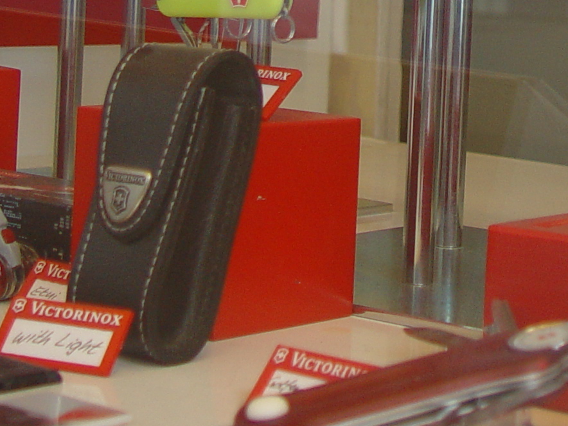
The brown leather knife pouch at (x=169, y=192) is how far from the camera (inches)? About 26.5 inches
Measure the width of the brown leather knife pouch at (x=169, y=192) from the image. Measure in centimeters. About 4.4 centimeters
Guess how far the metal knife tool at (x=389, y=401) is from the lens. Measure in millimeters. About 542 millimeters
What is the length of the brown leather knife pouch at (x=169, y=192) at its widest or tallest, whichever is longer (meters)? About 0.097 meters
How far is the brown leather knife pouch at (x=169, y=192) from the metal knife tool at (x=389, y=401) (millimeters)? About 154 millimeters
